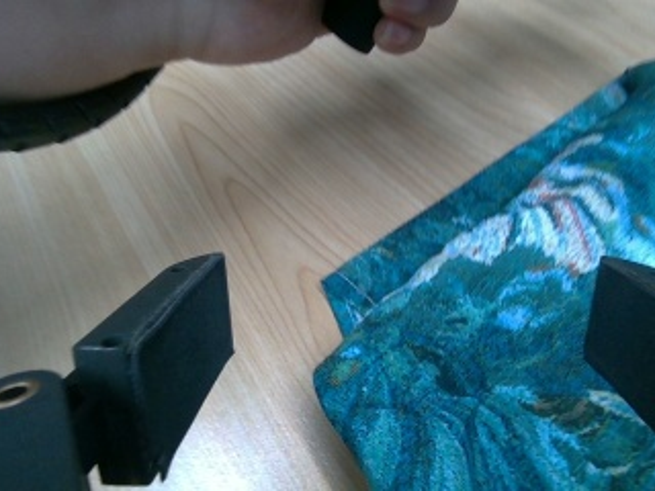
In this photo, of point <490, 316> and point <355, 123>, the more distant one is point <355, 123>.
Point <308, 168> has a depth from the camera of 0.195 m.
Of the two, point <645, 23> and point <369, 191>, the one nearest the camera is point <369, 191>.
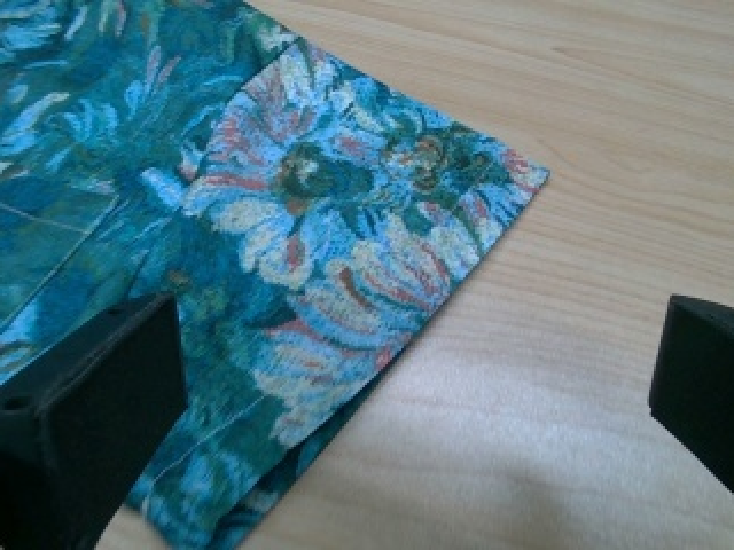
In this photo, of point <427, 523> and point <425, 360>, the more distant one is point <425, 360>.
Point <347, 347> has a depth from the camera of 0.137 m.
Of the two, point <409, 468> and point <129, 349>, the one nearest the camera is point <129, 349>.
